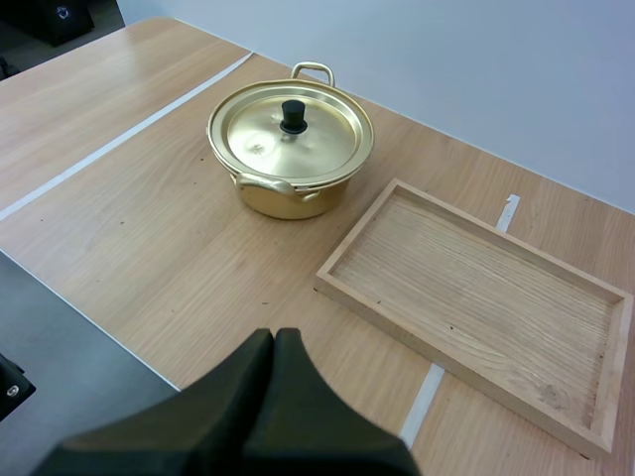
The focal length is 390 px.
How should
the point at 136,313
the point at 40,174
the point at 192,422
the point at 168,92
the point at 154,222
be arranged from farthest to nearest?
1. the point at 168,92
2. the point at 40,174
3. the point at 154,222
4. the point at 136,313
5. the point at 192,422

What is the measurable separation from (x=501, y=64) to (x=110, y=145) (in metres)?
0.471

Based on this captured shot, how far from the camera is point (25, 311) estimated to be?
43.14 inches

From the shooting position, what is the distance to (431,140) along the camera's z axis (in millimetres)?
519

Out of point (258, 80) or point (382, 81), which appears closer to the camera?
point (382, 81)

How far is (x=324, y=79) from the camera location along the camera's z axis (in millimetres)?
582

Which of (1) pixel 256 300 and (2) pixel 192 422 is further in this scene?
(1) pixel 256 300

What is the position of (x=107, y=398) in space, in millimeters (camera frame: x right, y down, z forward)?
(-546, 403, 979)

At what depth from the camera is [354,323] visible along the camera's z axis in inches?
13.83

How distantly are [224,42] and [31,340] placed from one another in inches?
38.37

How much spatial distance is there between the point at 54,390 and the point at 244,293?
934mm

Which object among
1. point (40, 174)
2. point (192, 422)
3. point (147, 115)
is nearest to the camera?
point (192, 422)

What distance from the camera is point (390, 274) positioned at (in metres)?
0.376

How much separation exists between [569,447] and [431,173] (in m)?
0.312

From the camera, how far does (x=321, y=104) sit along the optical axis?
0.433 m

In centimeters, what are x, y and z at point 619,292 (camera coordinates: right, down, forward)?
(28.6, 4.8, 36.3)

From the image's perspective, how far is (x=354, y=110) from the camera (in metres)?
0.422

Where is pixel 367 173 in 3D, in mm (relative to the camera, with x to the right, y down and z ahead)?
(58, -84, 472)

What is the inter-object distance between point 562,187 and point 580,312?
0.188 metres

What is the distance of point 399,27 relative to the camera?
46.7 centimetres

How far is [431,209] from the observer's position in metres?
0.425

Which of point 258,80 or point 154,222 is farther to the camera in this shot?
point 258,80

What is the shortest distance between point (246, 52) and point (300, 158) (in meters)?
0.347
